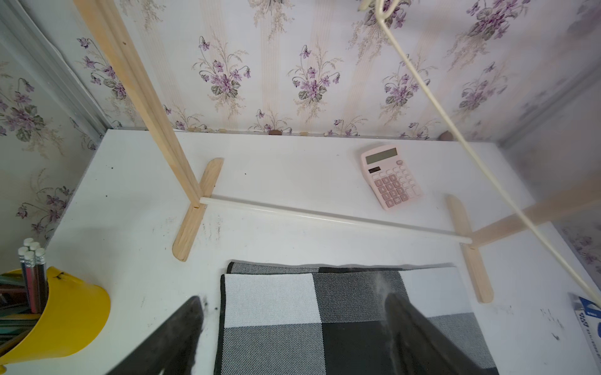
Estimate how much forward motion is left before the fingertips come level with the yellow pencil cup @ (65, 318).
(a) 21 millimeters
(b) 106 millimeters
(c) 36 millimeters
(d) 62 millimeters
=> (b) 106 millimeters
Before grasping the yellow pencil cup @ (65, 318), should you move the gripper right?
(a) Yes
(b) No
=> (b) No
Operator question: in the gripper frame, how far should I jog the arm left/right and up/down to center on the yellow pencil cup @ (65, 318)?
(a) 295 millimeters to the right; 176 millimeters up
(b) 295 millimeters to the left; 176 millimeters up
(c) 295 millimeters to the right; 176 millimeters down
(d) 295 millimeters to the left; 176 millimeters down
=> (d) 295 millimeters to the left; 176 millimeters down
